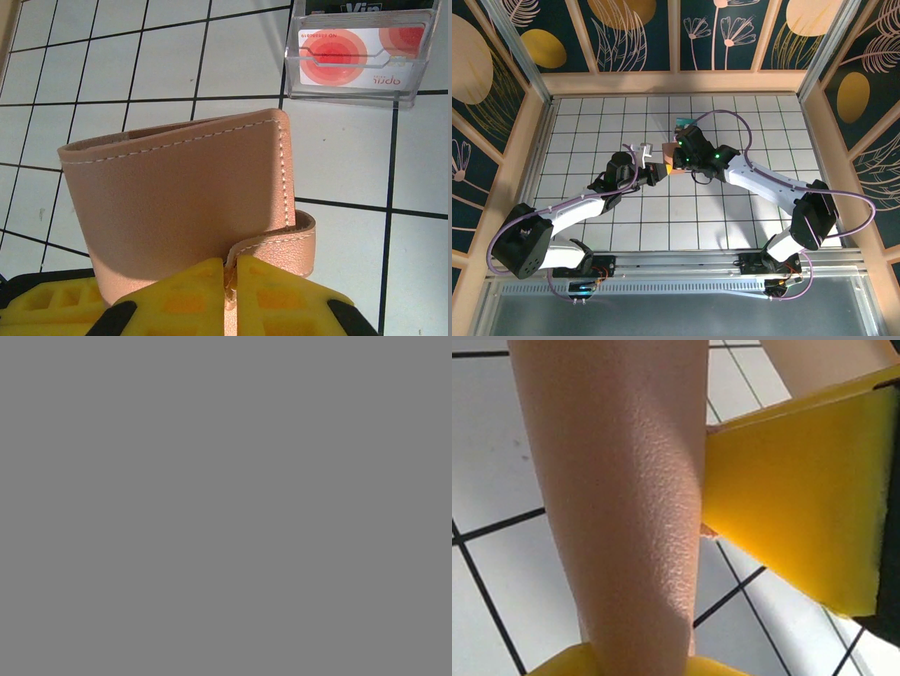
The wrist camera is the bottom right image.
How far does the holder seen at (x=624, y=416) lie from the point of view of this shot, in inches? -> Somewhere near 2.4 in.
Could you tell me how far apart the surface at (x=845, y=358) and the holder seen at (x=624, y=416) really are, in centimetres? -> approx 67.9 cm
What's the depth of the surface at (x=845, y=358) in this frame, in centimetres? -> Somewhere near 68.7 cm.
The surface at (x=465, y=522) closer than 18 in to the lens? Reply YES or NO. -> YES
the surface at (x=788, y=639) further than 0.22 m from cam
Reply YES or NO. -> YES
